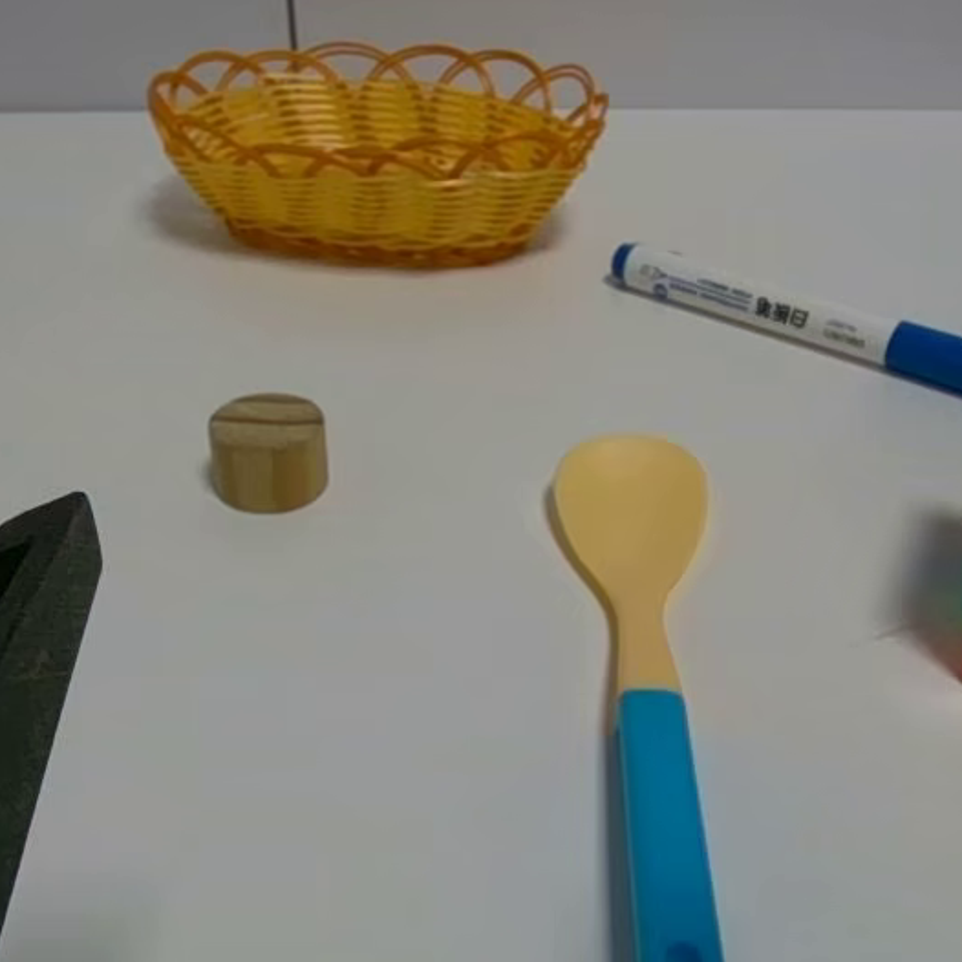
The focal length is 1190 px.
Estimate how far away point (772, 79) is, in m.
0.613
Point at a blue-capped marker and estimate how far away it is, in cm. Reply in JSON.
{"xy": [809, 320], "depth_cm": 39.6}
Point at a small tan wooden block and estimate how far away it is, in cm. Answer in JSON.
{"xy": [267, 450], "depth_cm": 31.9}
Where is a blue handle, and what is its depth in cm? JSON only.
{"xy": [666, 831], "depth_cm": 22.3}
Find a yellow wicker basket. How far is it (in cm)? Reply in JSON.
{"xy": [379, 150], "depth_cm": 48.1}
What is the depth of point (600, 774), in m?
0.256
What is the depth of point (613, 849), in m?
0.241
